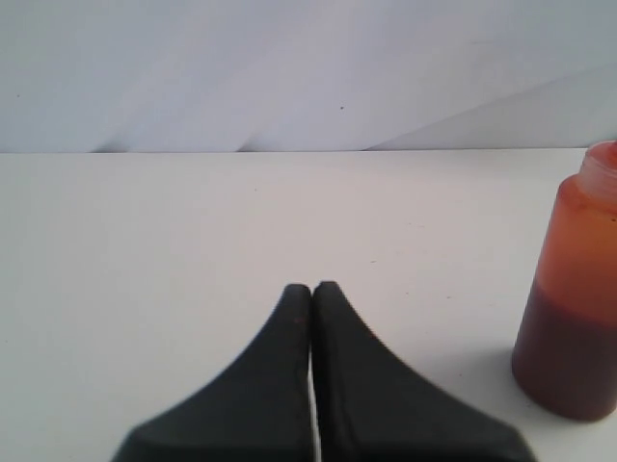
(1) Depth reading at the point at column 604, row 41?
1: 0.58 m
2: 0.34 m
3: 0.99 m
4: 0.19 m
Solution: 1
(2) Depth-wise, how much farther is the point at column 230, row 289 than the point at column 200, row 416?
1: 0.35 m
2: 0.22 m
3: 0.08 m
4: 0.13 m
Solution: 1
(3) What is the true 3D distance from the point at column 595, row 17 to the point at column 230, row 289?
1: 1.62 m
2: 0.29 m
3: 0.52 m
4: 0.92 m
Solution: 3
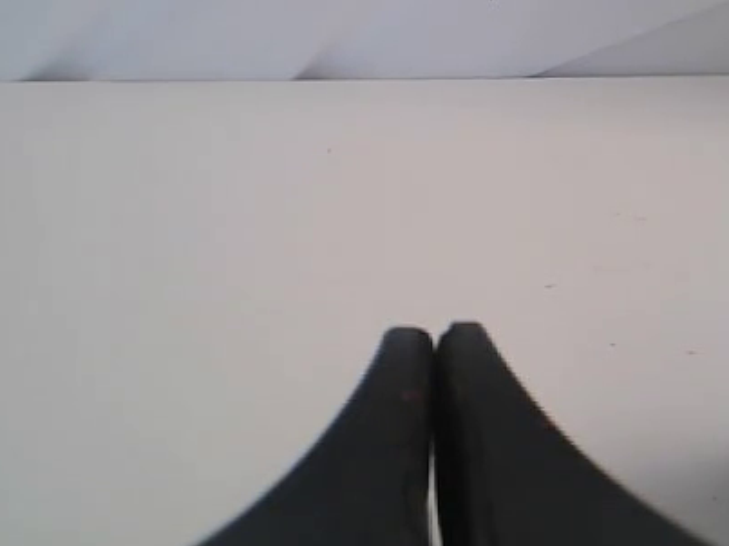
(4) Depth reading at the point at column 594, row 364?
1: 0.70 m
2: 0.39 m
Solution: 2
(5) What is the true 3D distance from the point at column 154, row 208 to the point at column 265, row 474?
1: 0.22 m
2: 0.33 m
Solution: 1
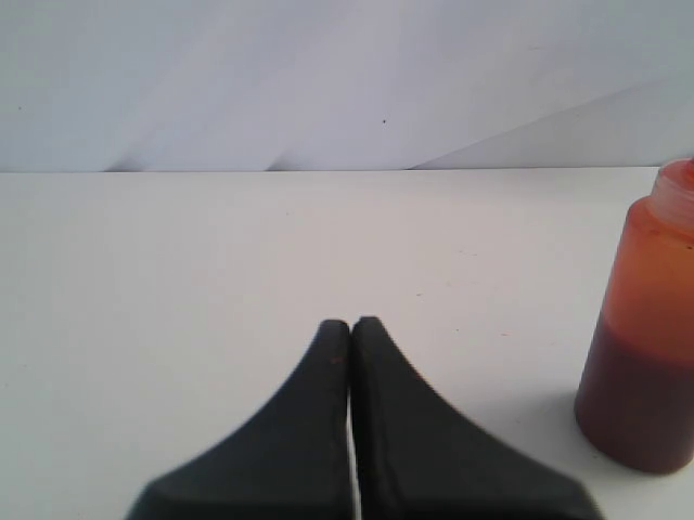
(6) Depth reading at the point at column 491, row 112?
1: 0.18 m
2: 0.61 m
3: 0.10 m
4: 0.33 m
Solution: 2
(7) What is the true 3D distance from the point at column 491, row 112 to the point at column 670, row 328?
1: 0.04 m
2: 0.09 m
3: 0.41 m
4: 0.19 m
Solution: 3
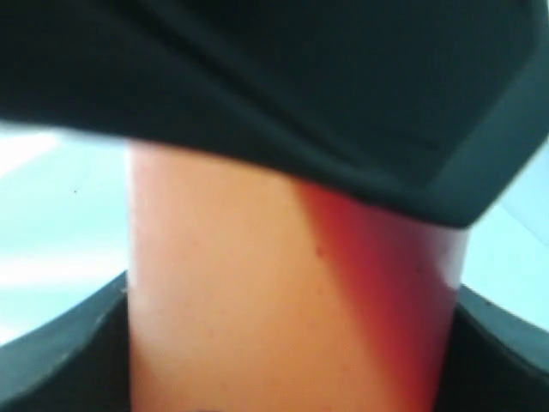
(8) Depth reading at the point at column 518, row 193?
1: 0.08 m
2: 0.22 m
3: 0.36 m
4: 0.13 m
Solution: 3
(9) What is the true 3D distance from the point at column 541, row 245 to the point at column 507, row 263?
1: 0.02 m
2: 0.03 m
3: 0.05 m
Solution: 2
